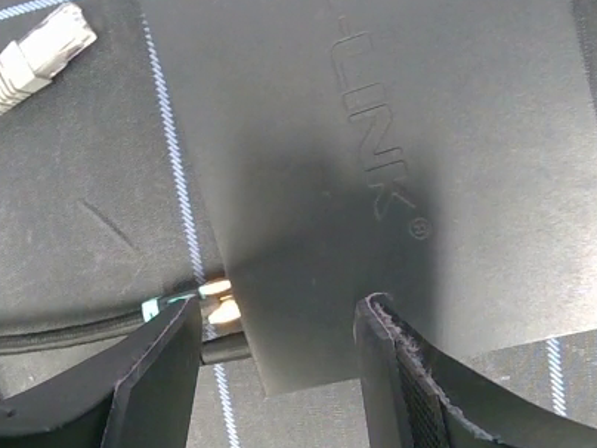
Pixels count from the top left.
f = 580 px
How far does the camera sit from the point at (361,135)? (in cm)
14.6 centimeters
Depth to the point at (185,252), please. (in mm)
187 millimeters
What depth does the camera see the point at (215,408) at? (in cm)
19.3 centimeters
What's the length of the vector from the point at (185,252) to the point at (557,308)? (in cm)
11.0 centimeters
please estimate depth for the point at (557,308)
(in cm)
14.2 centimeters
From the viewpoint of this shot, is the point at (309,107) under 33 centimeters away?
yep
